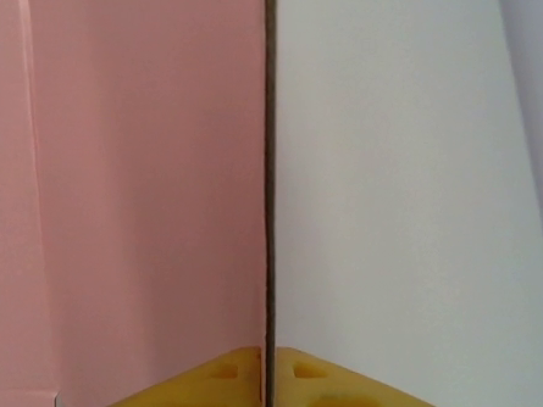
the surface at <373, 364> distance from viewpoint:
31.8 centimeters
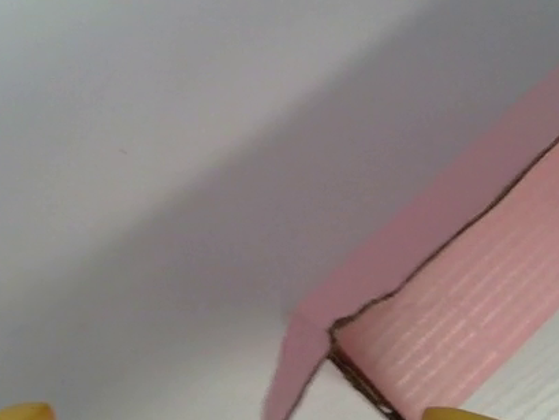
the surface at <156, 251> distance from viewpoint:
24.6 centimeters
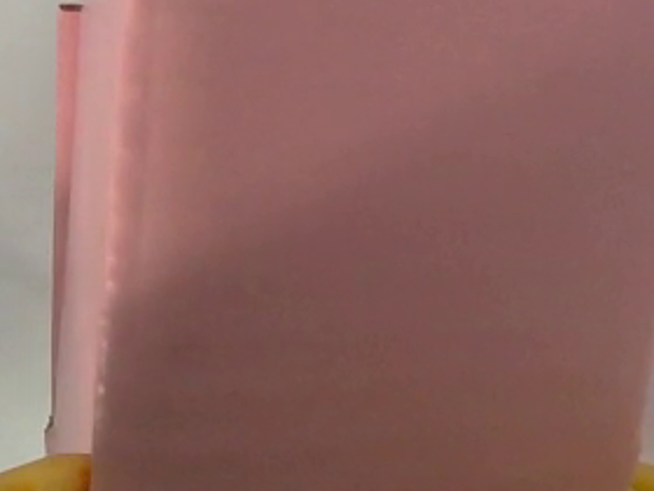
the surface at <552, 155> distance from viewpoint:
6.9 centimeters
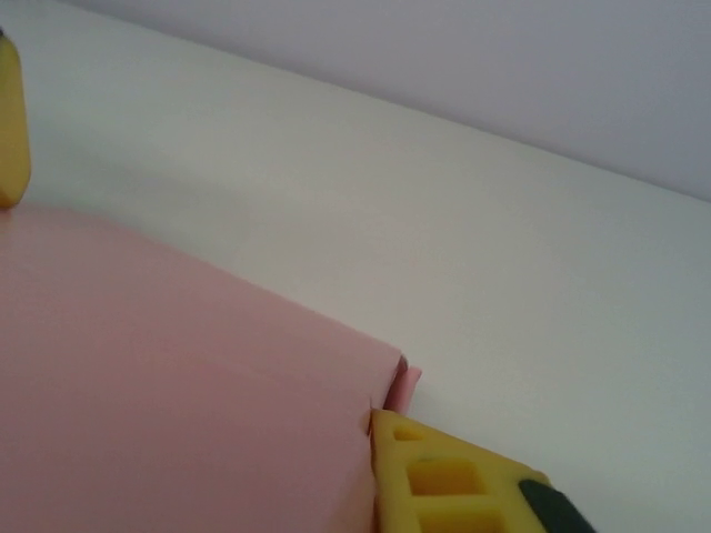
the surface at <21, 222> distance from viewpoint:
22.0 centimeters
